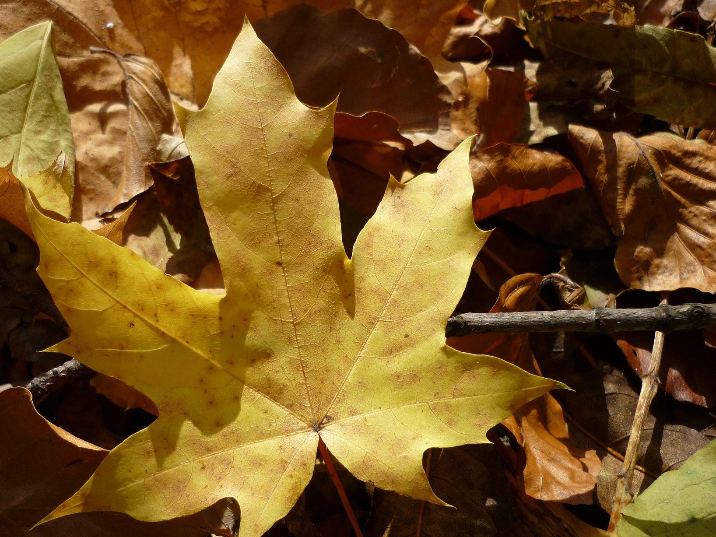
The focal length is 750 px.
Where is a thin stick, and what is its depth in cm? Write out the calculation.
Pixel: (637, 427)
Opposite edges: (613, 531), (667, 293)
Span in the image = sqrt((667 - 613)^2 + (531 - 293)^2) = 244 px
True span: about 7.4 cm
Depth = focal length * true span / span in the image = 750 * 7.4 / 244 = 22.7 cm
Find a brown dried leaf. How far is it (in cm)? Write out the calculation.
Pixel: (540, 413)
Opposite edges: (500, 289), (569, 503)
Span in the image = sqrt((569 - 500)^2 + (503 - 289)^2) = 225 px
True span: about 6.9 cm
Depth = focal length * true span / span in the image = 750 * 6.9 / 225 = 23.0 cm
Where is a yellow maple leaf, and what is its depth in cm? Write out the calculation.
Pixel: (281, 322)
Opposite edges: (50, 515), (470, 187)
Span in the image = sqrt((470 - 50)^2 + (515 - 187)^2) = 533 px
True span: about 14.1 cm
Depth = focal length * true span / span in the image = 750 * 14.1 / 533 = 19.8 cm
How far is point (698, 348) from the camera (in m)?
0.24
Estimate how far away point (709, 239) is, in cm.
24.6
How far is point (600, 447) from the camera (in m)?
0.24
